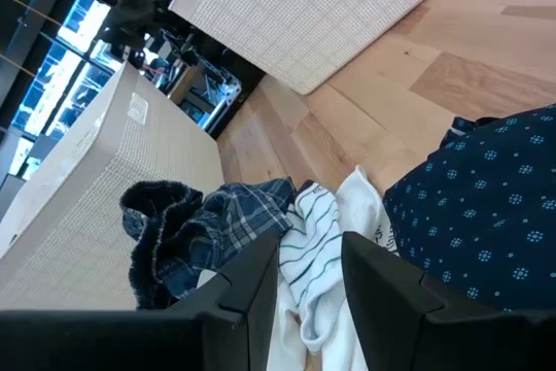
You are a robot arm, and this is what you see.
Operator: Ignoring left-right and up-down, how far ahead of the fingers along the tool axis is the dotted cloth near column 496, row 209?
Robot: 3.6 cm
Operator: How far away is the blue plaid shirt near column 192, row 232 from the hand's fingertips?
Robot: 21.0 cm
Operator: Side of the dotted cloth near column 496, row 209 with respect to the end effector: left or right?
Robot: Right
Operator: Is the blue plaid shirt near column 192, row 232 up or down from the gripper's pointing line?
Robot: Down
